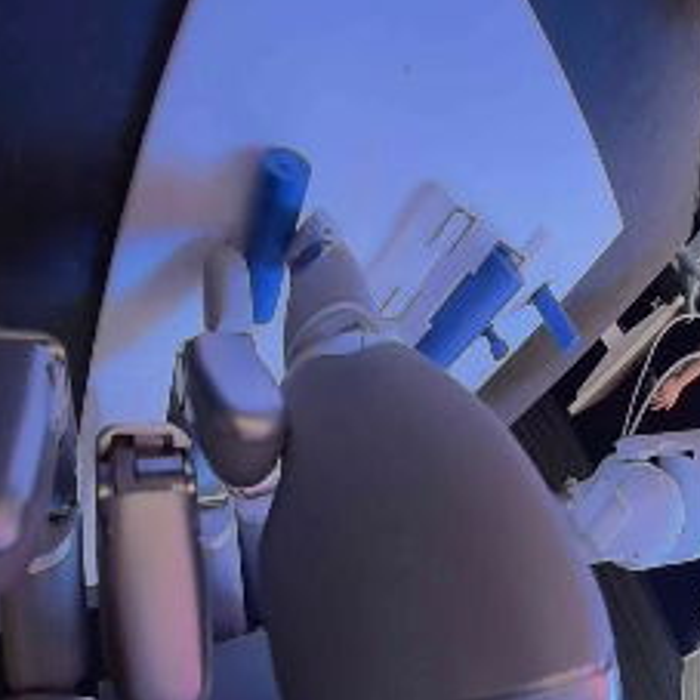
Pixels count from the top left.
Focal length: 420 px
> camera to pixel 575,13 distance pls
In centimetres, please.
13.8
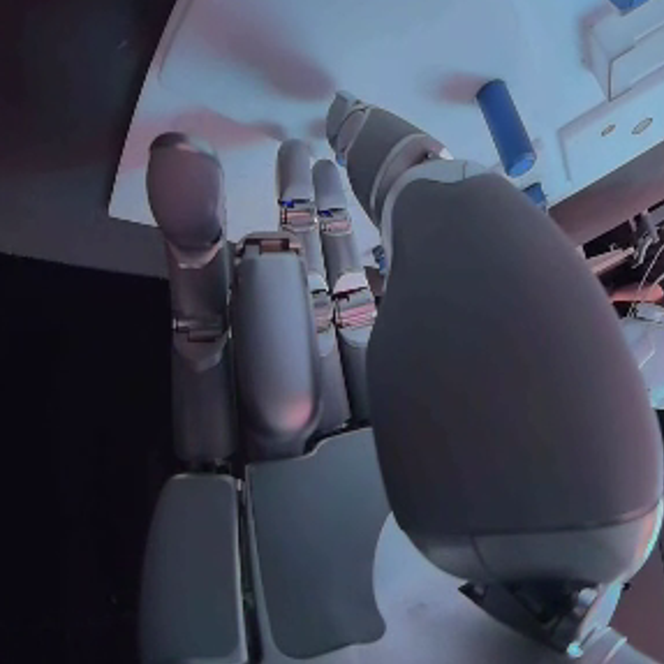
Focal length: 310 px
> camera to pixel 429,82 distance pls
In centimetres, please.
12.4
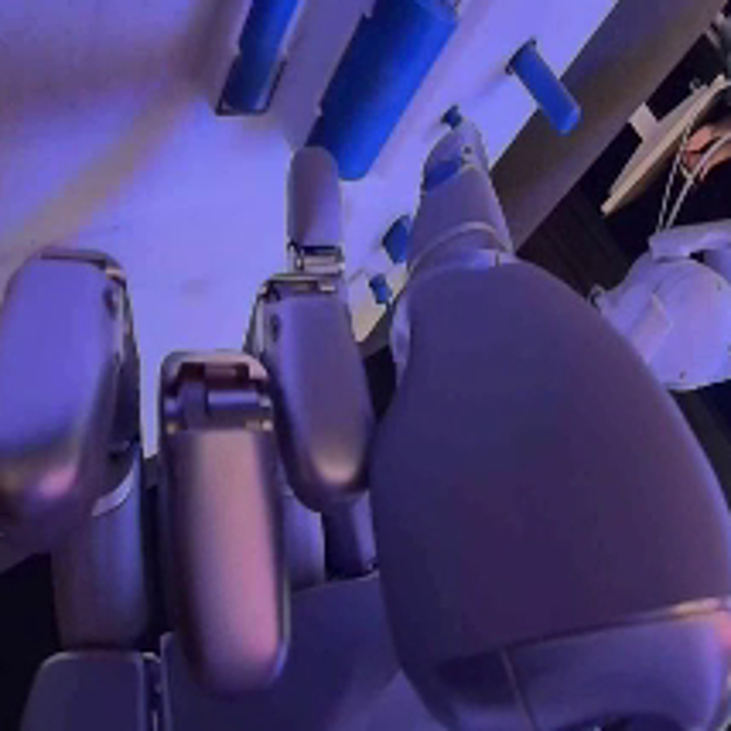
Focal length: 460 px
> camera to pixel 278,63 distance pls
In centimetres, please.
12.0
